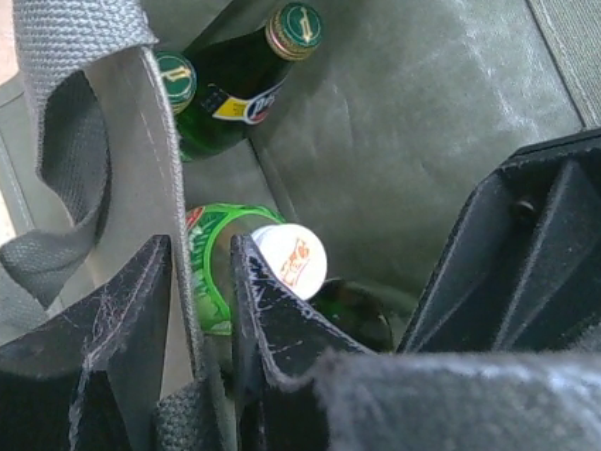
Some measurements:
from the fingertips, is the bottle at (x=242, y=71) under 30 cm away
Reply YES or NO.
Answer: YES
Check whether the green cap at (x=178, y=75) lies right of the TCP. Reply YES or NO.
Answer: NO
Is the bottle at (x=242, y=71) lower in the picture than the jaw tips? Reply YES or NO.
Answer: NO
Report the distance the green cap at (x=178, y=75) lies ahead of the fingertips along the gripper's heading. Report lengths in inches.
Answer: 4.3 in
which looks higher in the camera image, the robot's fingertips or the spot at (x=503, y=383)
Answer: the robot's fingertips
